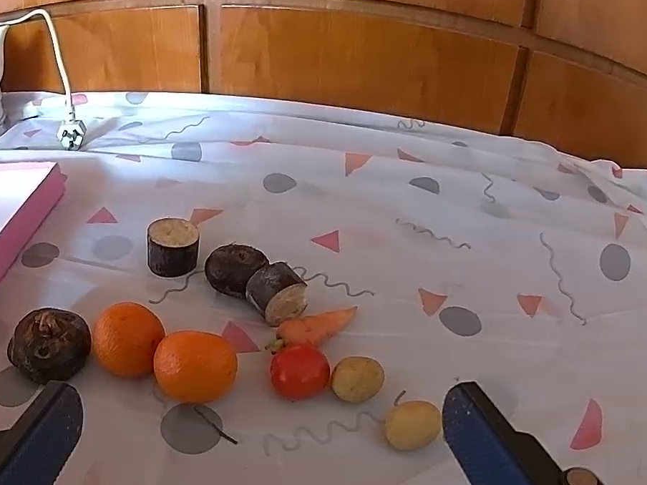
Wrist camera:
object width the tomato seen at <300, 369> (mm) = 31
the small carrot seen at <304, 330> ↔ the tomato seen at <300, 369> distance (mm) = 29
